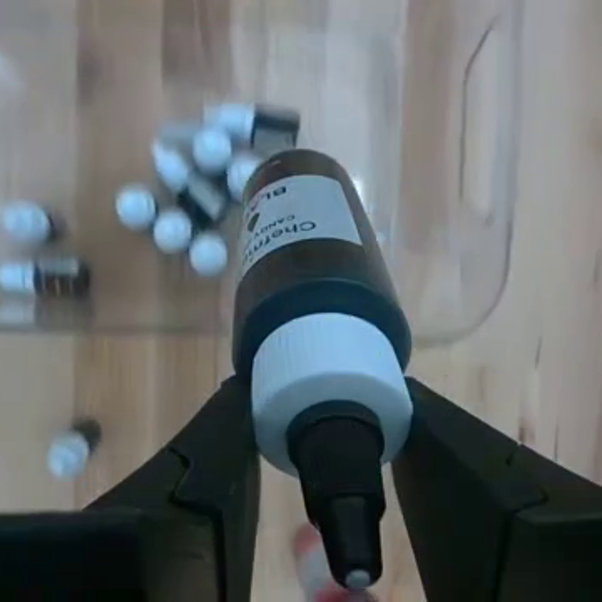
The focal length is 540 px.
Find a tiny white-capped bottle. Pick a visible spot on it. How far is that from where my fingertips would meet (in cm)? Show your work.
Where the fingertips would meet: at (323, 395), depth ≈ 10.9 cm
Tiny white-capped bottle: at (137, 203), depth ≈ 25.9 cm
Ahead = object depth - fingertip depth = 25.9 - 10.9 = 15.0 cm
Right of the fingertips ≈ -7.4 cm
Down from the fingertips ≈ -6.6 cm
Distance = √(ahead² + right² + down²) = √(15.0² + (-7.4)² + (-6.6)²) = 18.0 cm
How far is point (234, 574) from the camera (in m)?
0.07
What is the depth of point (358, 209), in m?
0.13
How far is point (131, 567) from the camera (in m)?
0.04
